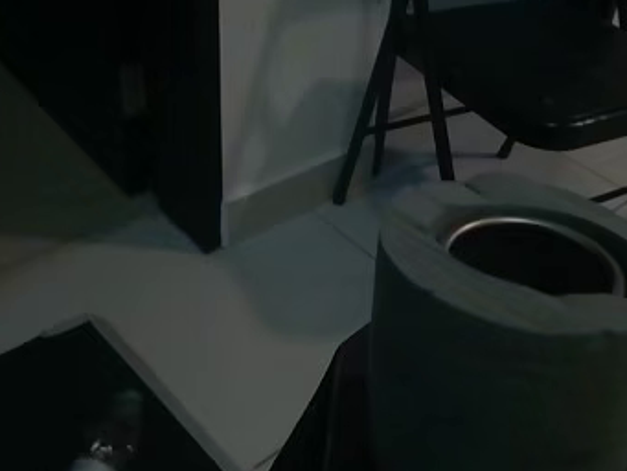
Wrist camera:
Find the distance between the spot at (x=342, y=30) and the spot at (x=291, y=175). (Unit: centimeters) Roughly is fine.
Approximately 25 cm

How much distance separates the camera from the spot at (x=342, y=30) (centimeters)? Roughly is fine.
Approximately 113 cm

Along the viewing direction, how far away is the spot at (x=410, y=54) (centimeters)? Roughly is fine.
Approximately 103 cm

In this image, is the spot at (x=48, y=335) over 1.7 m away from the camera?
No

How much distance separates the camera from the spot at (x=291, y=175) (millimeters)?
Approximately 1237 mm

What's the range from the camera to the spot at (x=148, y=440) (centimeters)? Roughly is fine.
Approximately 94 cm

